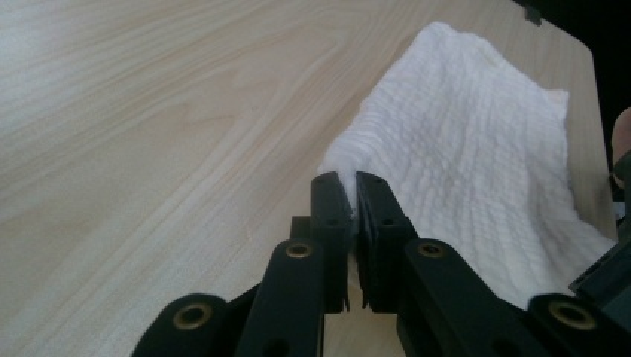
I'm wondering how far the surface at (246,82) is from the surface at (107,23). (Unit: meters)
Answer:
0.083
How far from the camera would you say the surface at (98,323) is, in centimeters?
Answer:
10.4
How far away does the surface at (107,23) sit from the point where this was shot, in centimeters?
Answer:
18.0
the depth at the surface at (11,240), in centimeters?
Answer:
11.0
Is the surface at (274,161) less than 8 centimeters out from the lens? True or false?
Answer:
False.
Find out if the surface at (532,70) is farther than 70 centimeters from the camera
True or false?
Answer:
False.
